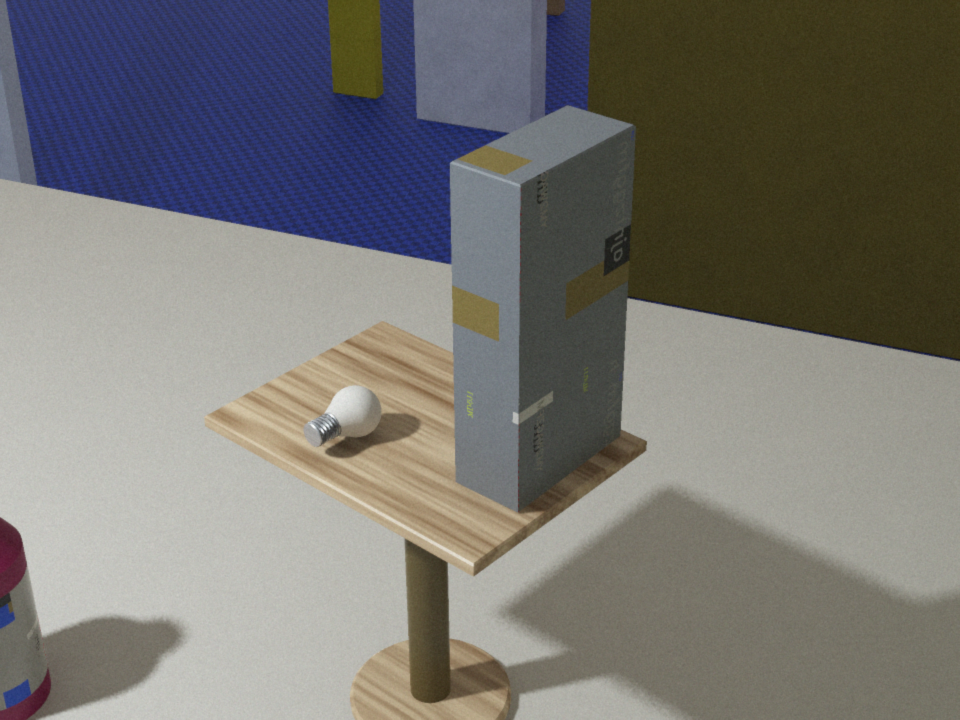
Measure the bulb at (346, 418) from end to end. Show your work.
Physical span: about 3.9 cm
Edges: (319, 446), (373, 393)
Span in pixels = sqrt((373 - 319)^2 + (446 - 393)^2) = 76 px
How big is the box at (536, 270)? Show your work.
Physical span: about 18.8 cm
Edges: (525, 506), (544, 117)
Span in pixels = sqrt((544 - 525)^2 + (506 - 117)^2) = 389 px
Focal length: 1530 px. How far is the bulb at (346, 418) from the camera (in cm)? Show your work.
Depth = focal length * physical span / span in pixels = 1530 * 3.9 / 76 = 78.5 cm
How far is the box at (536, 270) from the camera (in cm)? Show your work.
Depth = focal length * physical span / span in pixels = 1530 * 18.8 / 389 = 73.9 cm
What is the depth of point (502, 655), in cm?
94.5
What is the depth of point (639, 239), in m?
2.700
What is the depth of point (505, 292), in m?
0.689
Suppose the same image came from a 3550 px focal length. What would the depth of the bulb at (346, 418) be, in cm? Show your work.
Depth = focal length * physical span / span in pixels = 3550 * 3.9 / 76 = 182.2 cm
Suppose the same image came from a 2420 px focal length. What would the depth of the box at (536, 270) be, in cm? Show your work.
Depth = focal length * physical span / span in pixels = 2420 * 18.8 / 389 = 117.0 cm
